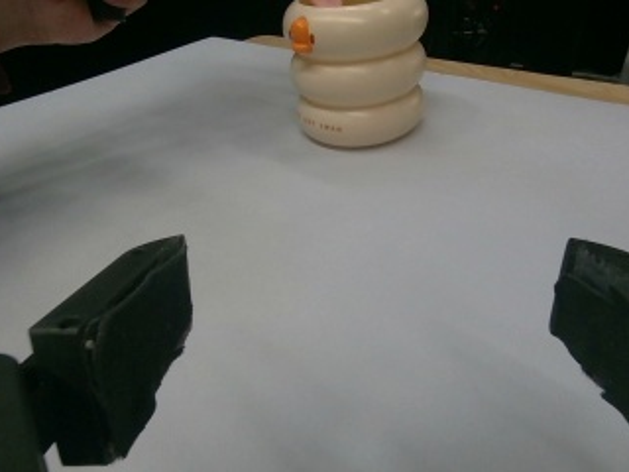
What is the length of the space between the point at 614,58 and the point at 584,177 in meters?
1.732

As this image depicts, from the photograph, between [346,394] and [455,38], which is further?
[455,38]

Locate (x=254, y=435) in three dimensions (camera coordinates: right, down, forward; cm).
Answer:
(-2.2, 7.5, 16.2)

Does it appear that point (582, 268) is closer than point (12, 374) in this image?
No

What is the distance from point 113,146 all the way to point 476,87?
33.6 cm

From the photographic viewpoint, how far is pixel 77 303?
2.57 inches

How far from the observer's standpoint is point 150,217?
0.288 metres

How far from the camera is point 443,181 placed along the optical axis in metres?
0.277

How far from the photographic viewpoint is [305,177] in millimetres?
303

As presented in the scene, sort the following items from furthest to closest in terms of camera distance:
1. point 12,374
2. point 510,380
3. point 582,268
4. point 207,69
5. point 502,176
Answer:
point 207,69 → point 502,176 → point 510,380 → point 582,268 → point 12,374

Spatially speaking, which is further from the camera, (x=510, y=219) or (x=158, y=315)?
(x=510, y=219)

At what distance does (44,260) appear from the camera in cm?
26.4

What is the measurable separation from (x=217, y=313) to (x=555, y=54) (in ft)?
5.855

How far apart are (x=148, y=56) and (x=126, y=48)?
0.118 ft

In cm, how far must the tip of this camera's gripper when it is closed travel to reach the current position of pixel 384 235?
13.4

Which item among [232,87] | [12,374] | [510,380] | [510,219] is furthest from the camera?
[232,87]

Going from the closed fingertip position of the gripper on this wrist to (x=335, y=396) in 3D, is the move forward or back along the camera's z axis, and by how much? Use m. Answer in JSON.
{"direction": "forward", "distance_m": 0.058}

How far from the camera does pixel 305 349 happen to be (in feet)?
0.620

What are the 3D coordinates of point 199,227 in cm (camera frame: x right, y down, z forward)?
(-7.2, -0.6, 27.1)

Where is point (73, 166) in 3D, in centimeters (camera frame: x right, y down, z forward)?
(-20.1, -5.9, 36.2)

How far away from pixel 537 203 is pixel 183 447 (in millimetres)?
224

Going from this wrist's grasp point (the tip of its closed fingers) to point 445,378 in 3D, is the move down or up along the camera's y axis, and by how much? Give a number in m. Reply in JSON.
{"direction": "down", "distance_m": 0.051}

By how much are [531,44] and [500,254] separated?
5.859 feet

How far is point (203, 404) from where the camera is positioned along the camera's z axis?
17.5 cm

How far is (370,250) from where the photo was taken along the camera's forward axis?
0.234 m

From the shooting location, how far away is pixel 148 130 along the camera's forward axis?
0.403m

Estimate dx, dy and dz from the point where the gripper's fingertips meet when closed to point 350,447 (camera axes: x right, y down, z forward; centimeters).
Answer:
(0.1, 7.0, 4.1)
